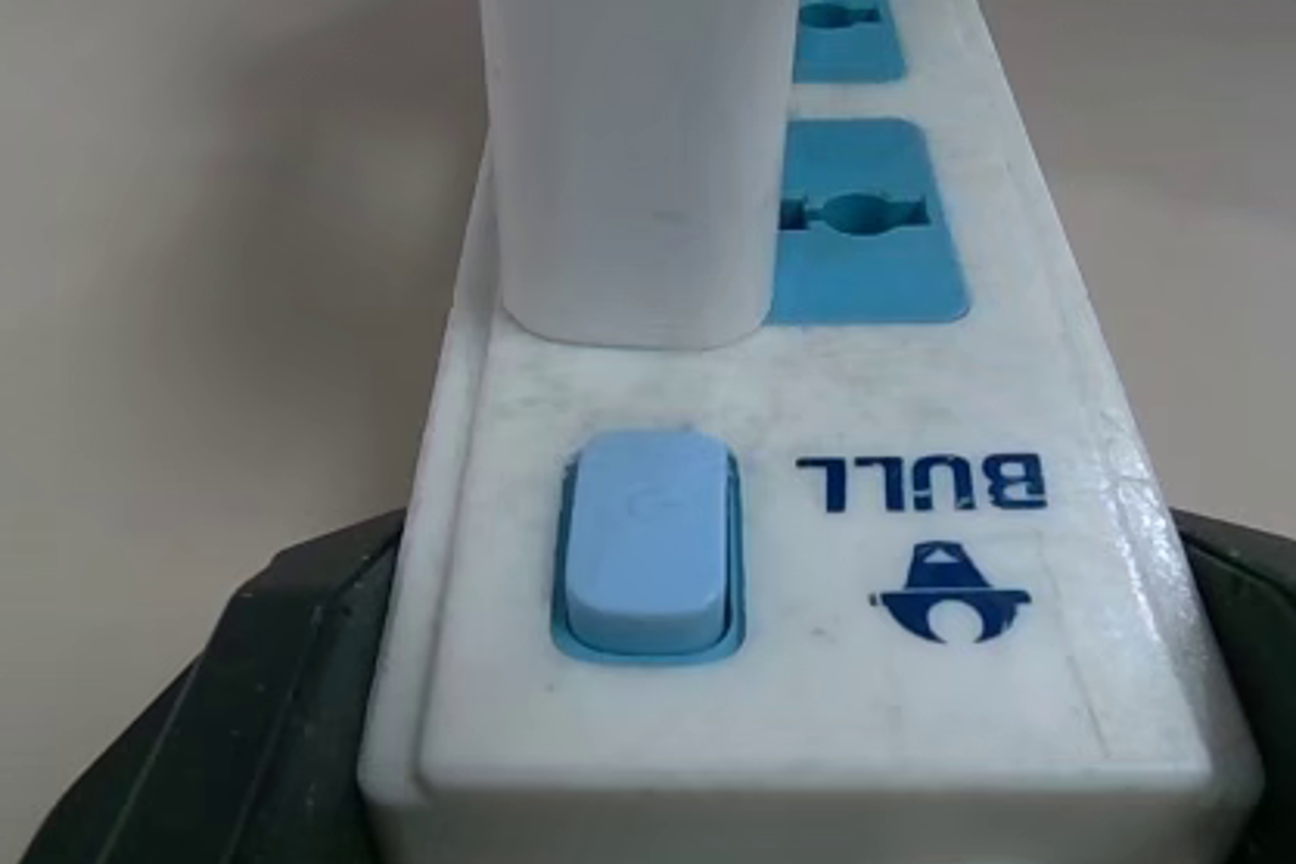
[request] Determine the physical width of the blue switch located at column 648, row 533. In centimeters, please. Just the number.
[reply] 1.1
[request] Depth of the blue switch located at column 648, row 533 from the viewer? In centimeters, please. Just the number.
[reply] 8.4
